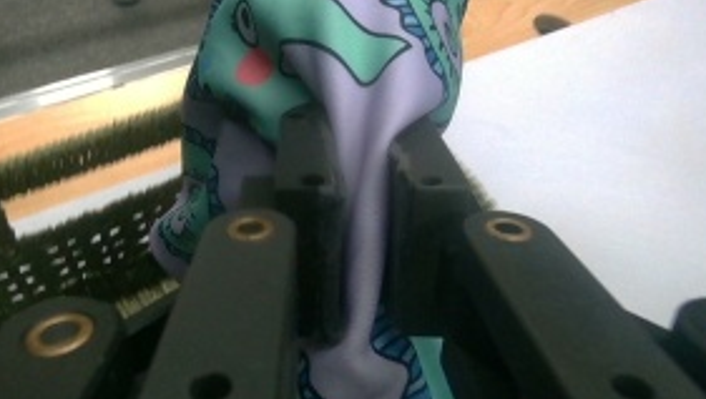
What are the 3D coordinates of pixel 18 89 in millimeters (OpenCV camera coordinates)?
(-742, -246, 1151)

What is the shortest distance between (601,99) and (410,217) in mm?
459

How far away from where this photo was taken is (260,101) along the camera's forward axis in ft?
0.35

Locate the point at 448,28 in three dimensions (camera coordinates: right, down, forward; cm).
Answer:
(1.9, -3.5, 11.3)

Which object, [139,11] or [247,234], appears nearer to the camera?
[247,234]

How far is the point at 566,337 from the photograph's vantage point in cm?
6.2

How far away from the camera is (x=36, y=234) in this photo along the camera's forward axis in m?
0.23

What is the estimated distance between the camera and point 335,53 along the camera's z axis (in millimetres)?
99

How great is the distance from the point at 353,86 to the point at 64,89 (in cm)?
128.1

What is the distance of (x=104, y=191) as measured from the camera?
13.17 inches

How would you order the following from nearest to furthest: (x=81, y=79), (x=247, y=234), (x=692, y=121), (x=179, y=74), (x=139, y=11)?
(x=247, y=234), (x=179, y=74), (x=692, y=121), (x=81, y=79), (x=139, y=11)

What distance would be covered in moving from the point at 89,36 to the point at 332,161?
1.42 metres

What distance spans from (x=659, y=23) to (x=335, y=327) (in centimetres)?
62.1

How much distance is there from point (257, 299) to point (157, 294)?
0.804 ft

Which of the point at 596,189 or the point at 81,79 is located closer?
the point at 596,189

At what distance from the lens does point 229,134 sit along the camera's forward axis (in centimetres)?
12.1

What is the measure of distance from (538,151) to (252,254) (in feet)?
1.29

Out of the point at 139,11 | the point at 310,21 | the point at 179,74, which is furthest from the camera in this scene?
the point at 139,11

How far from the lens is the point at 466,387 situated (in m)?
0.09

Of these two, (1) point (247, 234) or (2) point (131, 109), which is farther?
(2) point (131, 109)

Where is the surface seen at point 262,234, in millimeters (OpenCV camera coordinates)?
(-13, 5, 77)

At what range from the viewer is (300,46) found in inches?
3.99

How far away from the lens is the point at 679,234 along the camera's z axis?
1.361 feet
